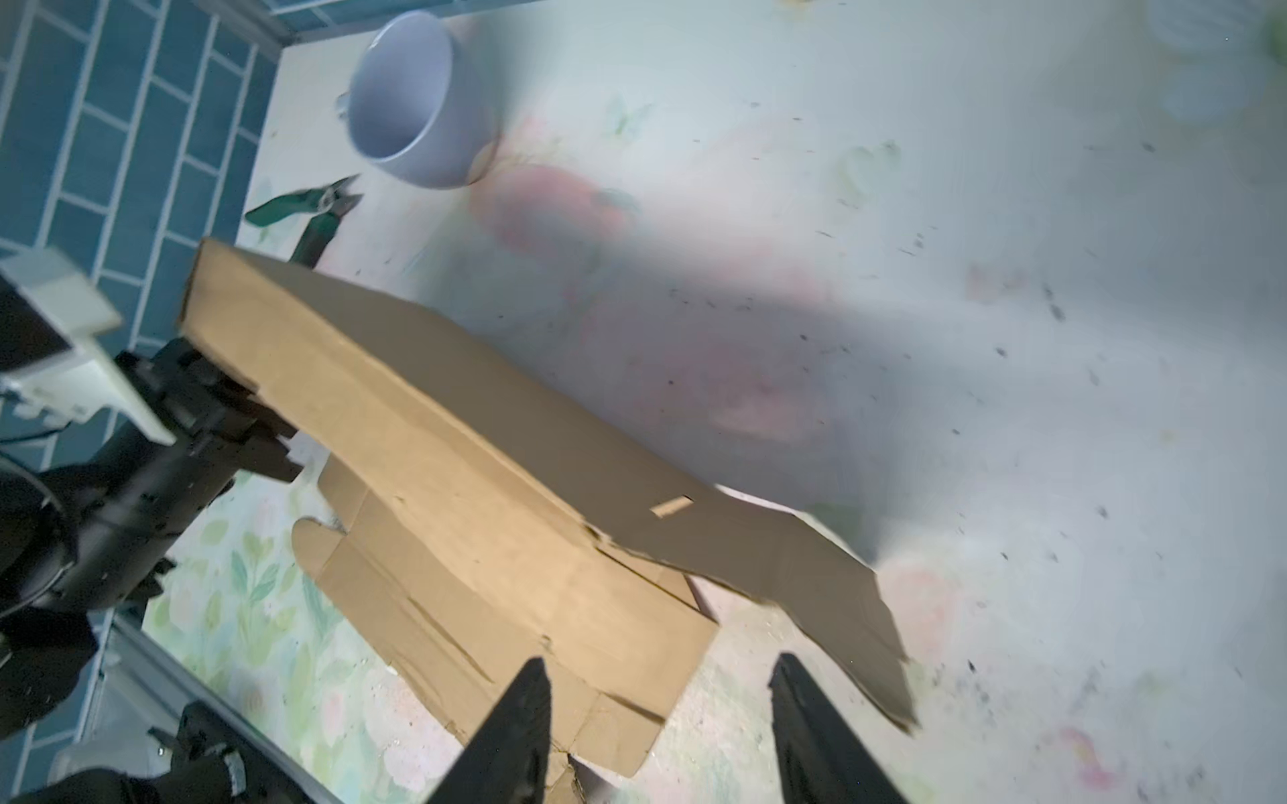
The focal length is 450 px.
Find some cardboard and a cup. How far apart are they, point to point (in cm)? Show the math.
Cardboard: at (511, 481), depth ≈ 15.4 cm
Cup: at (417, 98), depth ≈ 42.0 cm
Offset in the image plane ≈ 34.4 cm
Depth offset = 42.0 - 15.4 = 26.6 cm
Distance = sqrt(offset in the image plane^2 + depth offset^2) = sqrt(34.4^2 + 26.6^2) = 43.5 cm
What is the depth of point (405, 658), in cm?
39.2
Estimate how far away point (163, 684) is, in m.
0.523
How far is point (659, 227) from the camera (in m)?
0.349
